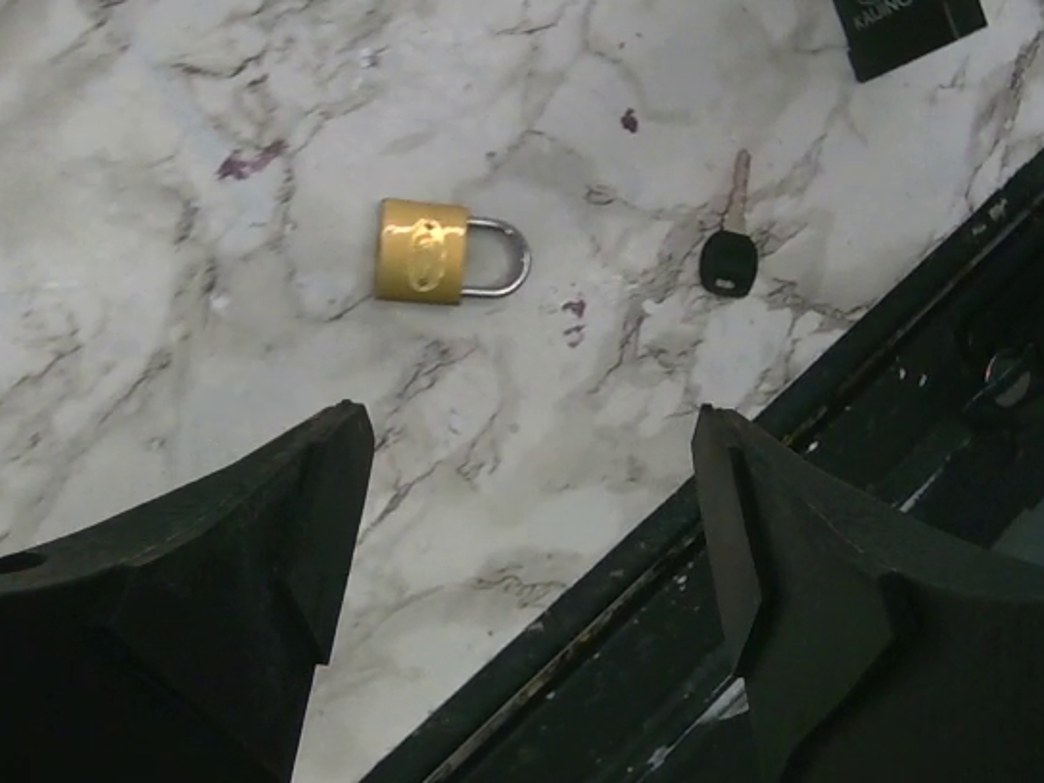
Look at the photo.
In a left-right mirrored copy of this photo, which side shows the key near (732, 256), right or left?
Left.
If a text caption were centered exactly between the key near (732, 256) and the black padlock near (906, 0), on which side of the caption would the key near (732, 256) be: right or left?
Left.
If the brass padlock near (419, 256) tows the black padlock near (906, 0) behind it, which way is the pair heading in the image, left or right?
Left.
